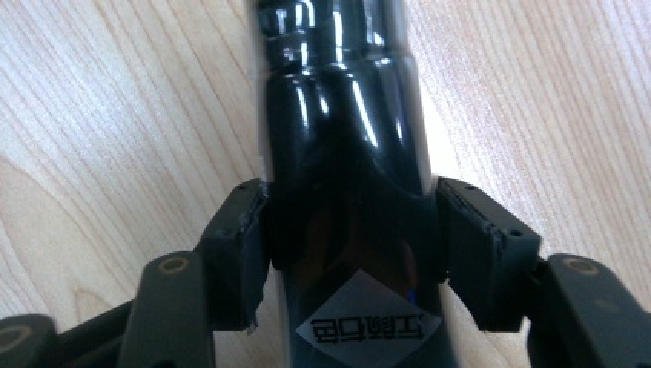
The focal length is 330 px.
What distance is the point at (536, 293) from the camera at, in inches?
About 2.6 in from the camera.

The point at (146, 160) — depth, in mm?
Maybe 106 mm.

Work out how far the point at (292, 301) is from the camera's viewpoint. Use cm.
Around 8.3 cm.

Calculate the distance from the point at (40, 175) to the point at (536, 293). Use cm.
I'd say 14.2 cm.

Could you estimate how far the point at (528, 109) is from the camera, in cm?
I'd say 10.3 cm.

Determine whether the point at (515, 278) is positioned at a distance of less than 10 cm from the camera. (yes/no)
yes

